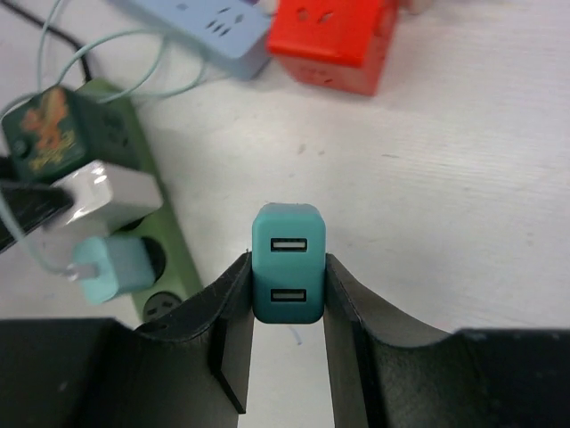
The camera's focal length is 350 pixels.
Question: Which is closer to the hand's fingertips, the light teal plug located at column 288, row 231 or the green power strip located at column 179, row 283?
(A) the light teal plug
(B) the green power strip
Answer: (A) the light teal plug

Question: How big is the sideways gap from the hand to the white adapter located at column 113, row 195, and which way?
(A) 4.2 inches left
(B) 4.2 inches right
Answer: (A) 4.2 inches left

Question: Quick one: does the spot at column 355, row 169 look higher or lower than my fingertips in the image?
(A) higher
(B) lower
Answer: (A) higher

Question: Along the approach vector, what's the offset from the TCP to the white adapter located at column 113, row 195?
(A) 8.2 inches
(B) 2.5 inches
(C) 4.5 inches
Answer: (B) 2.5 inches

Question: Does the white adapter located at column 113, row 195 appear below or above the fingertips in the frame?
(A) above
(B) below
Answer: (A) above

